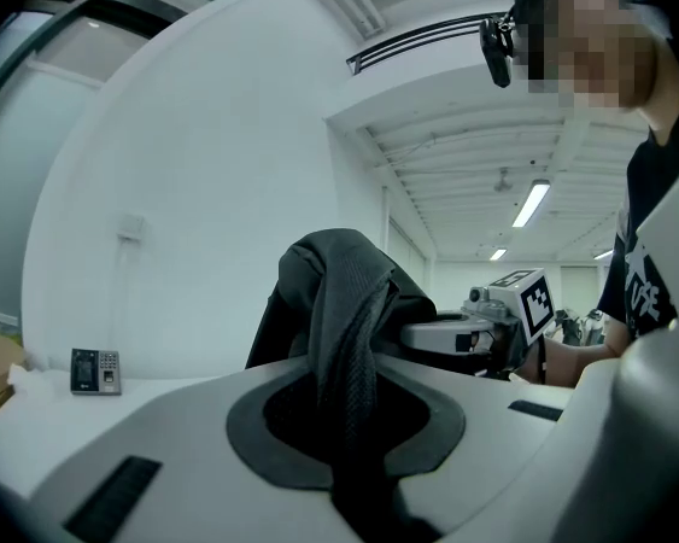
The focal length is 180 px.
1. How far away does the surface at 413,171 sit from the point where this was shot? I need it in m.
roughly 2.009 meters
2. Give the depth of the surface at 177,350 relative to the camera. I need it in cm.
roughly 51.3 centimeters
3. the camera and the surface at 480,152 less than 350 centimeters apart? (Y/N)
Y
